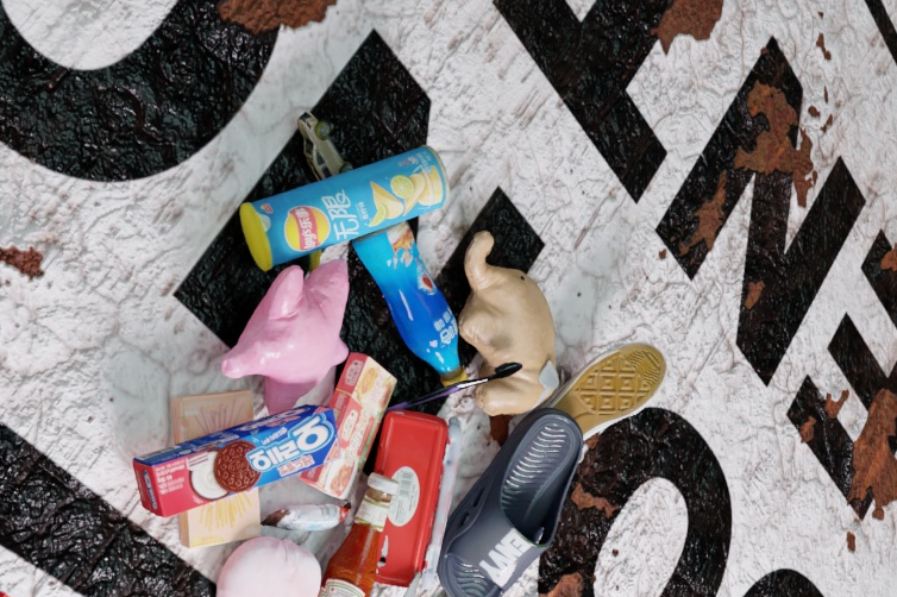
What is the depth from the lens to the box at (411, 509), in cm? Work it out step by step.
Opposite edges: (424, 413), (394, 586)
True span parallel to the image plane ≈ 20.4 cm
Apparent span = √((424 - 394)² + (586 - 413)²) = 176 px
Focal length ≈ 1090 px
Distance from the camera = focal length × true span / apparent span = 1090 × 20.4 / 176 = 126.3 cm
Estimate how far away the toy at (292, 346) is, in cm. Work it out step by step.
Opposite edges: (347, 262), (264, 389)
True span parallel to the image plane ≈ 15.7 cm
Apparent span = √((347 - 264)² + (389 - 262)²) = 152 px
Distance from the camera = focal length × true span / apparent span = 1090 × 15.7 / 152 = 112.6 cm
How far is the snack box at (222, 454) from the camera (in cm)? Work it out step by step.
Opposite edges: (138, 491), (337, 427)
True span parallel to the image plane ≈ 20.9 cm
Apparent span = √((337 - 138)² + (491 - 427)²) = 209 px
Distance from the camera = focal length × true span / apparent span = 1090 × 20.9 / 209 = 109.0 cm
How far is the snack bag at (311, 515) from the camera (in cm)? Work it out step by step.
Opposite edges: (263, 519), (348, 516)
True span parallel to the image plane ≈ 9.3 cm
Apparent span = √((348 - 263)² + (519 - 516)²) = 85 px
Distance from the camera = focal length × true span / apparent span = 1090 × 9.3 / 85 = 119.3 cm
